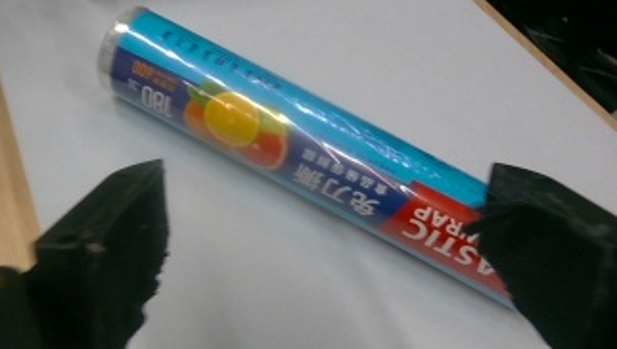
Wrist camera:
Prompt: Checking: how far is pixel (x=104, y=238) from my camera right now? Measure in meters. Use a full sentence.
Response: The estimated depth of pixel (x=104, y=238) from the camera is 0.061 m.

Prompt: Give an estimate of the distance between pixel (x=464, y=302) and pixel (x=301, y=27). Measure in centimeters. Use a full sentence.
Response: The straight-line distance between pixel (x=464, y=302) and pixel (x=301, y=27) is 26.7 cm.

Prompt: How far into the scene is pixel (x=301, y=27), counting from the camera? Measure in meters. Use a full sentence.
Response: Pixel (x=301, y=27) appears at a camera distance of 0.386 m.

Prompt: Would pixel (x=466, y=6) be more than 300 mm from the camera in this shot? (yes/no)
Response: Yes

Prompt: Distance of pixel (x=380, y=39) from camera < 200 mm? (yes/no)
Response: No

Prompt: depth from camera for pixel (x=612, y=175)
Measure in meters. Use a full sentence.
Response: From the lens, pixel (x=612, y=175) is about 0.399 m away.

